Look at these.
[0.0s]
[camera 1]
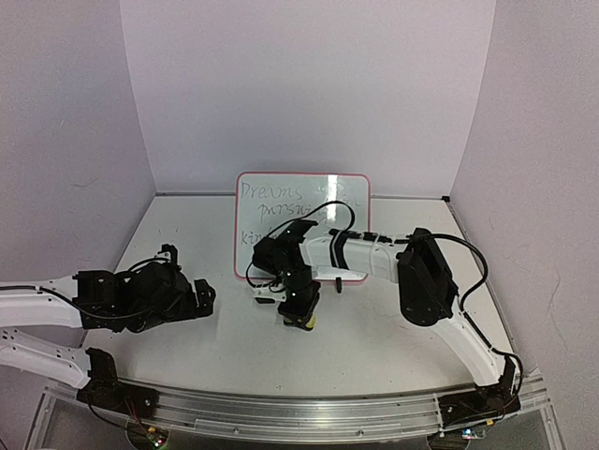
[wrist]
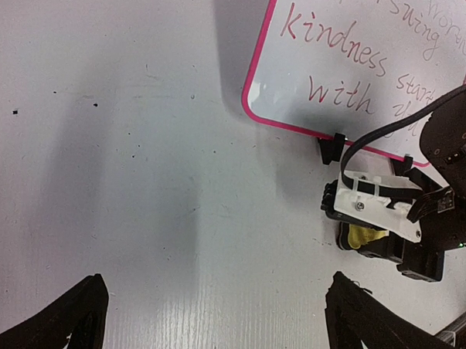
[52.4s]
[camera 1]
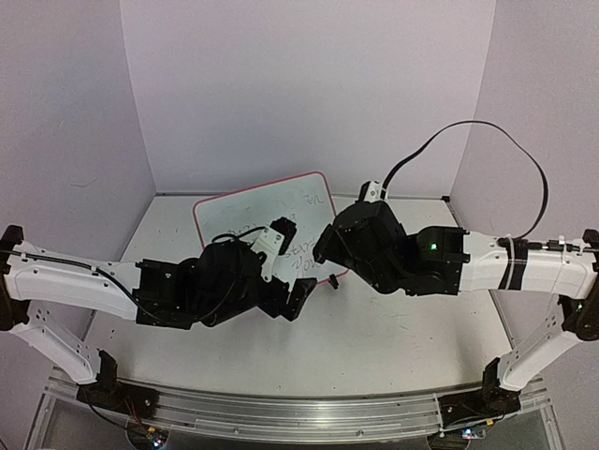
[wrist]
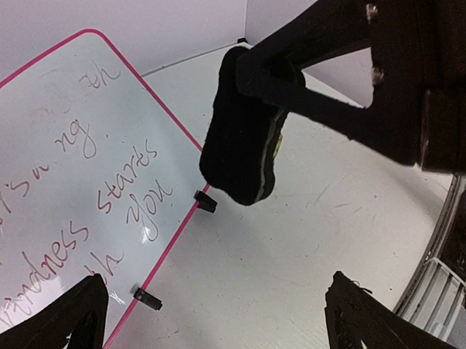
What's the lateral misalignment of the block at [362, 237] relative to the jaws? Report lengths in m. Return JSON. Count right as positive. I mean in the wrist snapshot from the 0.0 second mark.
{"right_m": 0.154}
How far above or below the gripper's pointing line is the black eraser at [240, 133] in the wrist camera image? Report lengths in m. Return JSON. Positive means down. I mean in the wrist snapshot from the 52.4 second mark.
{"down_m": -0.047}
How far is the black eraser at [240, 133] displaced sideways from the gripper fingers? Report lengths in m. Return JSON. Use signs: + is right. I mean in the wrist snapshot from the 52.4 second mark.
{"right_m": 0.010}
